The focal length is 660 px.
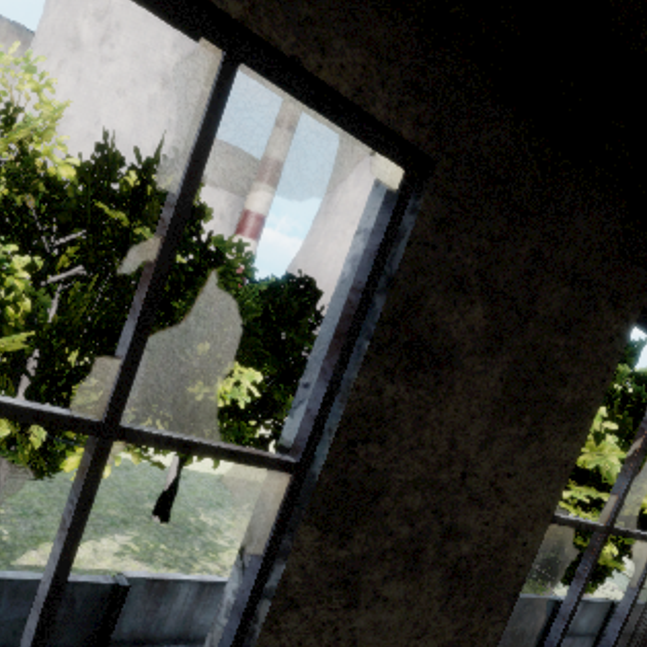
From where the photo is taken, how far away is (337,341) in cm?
275

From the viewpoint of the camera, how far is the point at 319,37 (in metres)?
2.27

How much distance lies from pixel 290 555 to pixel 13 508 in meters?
17.8

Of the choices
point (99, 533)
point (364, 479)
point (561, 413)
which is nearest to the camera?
point (364, 479)

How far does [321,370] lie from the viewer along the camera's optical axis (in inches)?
109

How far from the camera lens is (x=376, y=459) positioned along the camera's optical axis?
290 cm

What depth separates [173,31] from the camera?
72049mm

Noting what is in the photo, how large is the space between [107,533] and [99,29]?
64.8 metres

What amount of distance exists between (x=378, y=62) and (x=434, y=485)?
187 cm

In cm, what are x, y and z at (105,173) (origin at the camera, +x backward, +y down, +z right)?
(-1199, -274, -403)

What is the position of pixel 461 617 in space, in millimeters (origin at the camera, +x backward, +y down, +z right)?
(-3653, 1632, 748)

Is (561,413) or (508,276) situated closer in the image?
(508,276)

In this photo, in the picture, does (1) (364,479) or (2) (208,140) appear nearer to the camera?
(2) (208,140)

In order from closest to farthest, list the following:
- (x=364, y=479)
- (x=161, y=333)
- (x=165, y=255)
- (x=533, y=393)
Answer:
(x=165, y=255) < (x=364, y=479) < (x=533, y=393) < (x=161, y=333)

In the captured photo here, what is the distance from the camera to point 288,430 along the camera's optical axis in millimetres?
2889

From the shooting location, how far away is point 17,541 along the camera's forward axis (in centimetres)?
1554

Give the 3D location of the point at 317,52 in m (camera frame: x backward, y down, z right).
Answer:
(-2.28, -0.86, -0.04)

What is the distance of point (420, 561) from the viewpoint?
3.29 m

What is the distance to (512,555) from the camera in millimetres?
3848

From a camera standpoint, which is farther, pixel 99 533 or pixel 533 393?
pixel 99 533

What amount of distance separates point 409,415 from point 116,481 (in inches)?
913

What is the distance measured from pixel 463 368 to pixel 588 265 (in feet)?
3.13

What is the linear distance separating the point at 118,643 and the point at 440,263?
23.8ft
